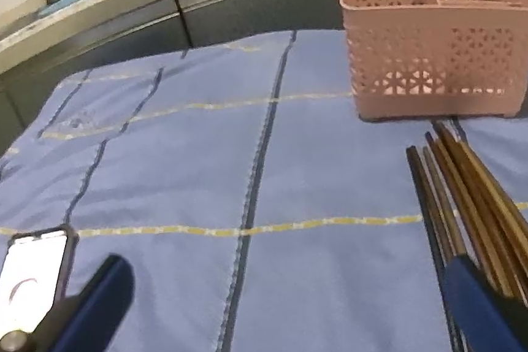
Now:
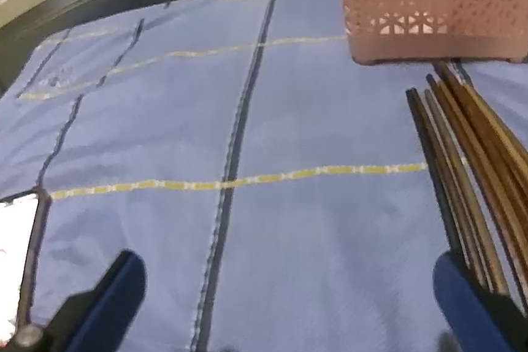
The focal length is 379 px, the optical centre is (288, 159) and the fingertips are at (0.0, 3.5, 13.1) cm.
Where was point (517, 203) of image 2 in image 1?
[502, 251]
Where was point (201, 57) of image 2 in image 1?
[218, 110]
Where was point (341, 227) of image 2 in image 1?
[344, 269]
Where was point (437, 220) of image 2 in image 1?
[429, 264]
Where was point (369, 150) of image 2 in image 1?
[371, 202]
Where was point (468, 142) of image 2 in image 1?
[460, 196]
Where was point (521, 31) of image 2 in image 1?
[514, 88]
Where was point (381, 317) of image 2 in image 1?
[377, 347]
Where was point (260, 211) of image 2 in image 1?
[274, 255]
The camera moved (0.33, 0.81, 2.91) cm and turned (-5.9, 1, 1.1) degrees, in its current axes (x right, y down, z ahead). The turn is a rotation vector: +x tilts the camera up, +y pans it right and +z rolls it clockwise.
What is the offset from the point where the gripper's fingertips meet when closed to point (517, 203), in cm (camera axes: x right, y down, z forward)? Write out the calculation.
Same point in image 1: (502, 251)
Lens distortion: noticeable, but triangulation still works here
With the camera's turn undone = (502, 251) rotated by (5.9, -1, -1.1) degrees = (491, 206)
Disparity in x = 491 - 517 = -26 px
Pixels from centre = 491 - 288 = 203 px
Depth = (focal length · move right - pixels from centre · move ahead) / disparity = (379 · 0.33 - 203 · 2.91) / (-26) = (125.07 - 590.73) / (-26) = -465.66 / (-26) = 17.9 cm
Right of the camera ≈ 12.6 cm
Down from the camera ≈ 2.4 cm
Offset = (right, down, depth) - fingertips = (12.6, 2.4, 17.9) - (0.0, 3.5, 13.1) = (12.6, -1.1, 4.8) cm
Would closing now pinch that exact spot? no
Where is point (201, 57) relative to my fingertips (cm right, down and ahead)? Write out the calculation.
Same point in image 1: (218, 110)
Lens distortion: too large to triangulate
Depth ≈ 33.2 cm
Right of the camera ≈ -7.9 cm
Down from the camera ≈ -9.3 cm
Offset = (right, down, depth) - fingertips = (-7.9, -9.3, 33.2) - (0.0, 3.5, 13.1) = (-7.9, -12.8, 20.1) cm
Would closing now pinch that exact spot? no
